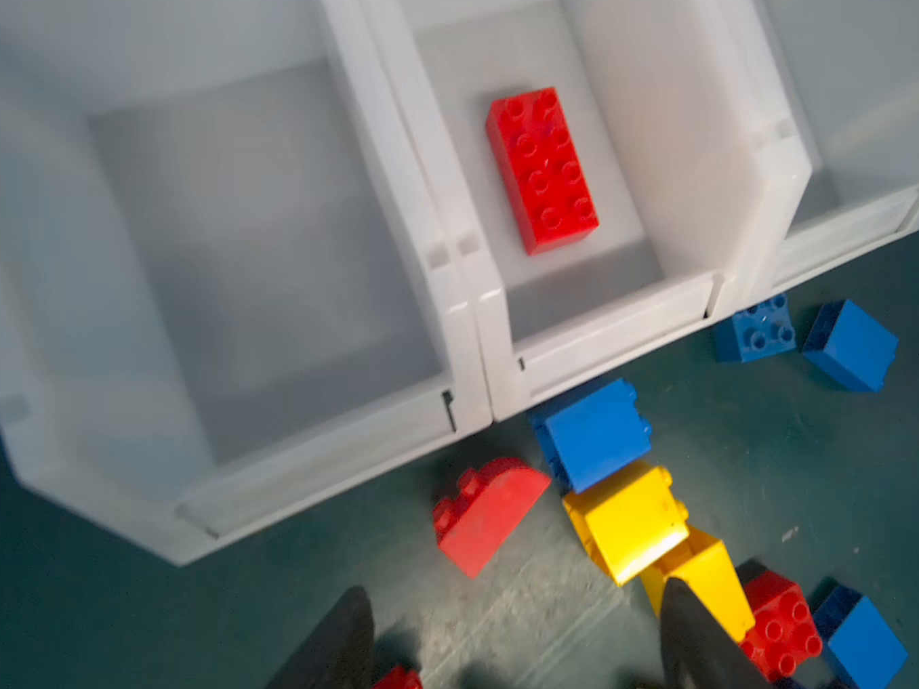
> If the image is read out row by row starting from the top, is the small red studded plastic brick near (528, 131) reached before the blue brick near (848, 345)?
yes
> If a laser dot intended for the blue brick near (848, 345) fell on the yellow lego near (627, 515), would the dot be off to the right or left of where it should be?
left
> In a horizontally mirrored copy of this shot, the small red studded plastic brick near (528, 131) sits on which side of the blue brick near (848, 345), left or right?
right
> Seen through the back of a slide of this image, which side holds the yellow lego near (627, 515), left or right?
left
